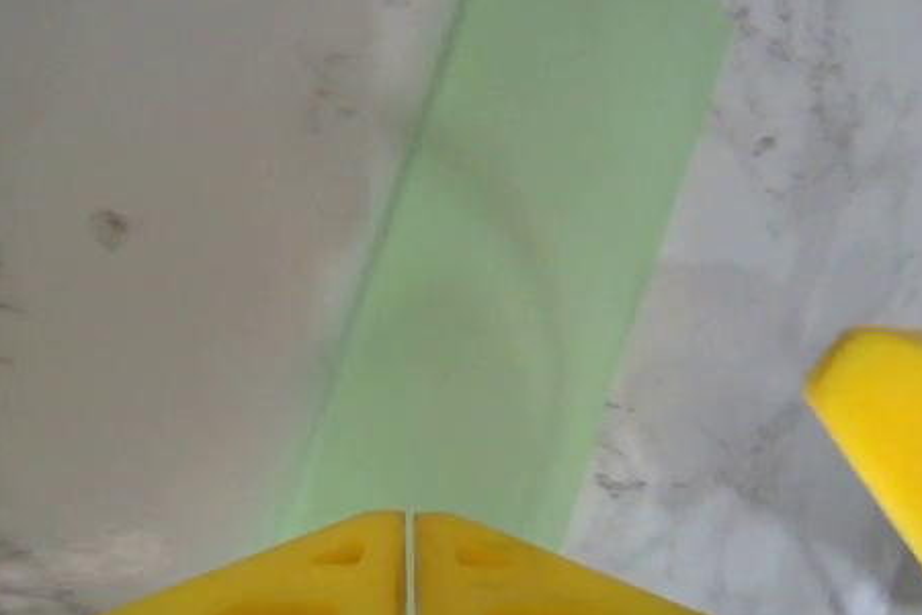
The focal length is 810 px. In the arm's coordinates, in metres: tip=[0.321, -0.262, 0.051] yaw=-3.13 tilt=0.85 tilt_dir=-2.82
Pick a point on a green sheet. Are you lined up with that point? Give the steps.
Green sheet: at (562, 121)
Where the gripper would land, going straight down: (224, 451)
Gap right in the image ≈ 0.082 m
Gap up in the image ≈ 0.045 m
Image right, in the arm's axes = (cos(yaw), sin(yaw)) = (cos(-3.13), sin(-3.13)) = (-1.000, -0.012)
Image up, in the arm's axes = (-sin(yaw), cos(yaw)) = (0.012, -1.000)
Move = gap right × image right + gap up × image up = 0.082 × (-1.000, -0.012) + 0.045 × (0.012, -1.000) = (-0.081, -0.046) m
Target = tip + move = (0.321, -0.262) + (-0.081, -0.046) = (0.240, -0.308) m
Length of the move = √((-0.081)² + (-0.046)²) = 0.093 m
Lined up (within 0.02 m)? 0.093 ≥ 0.02, so no
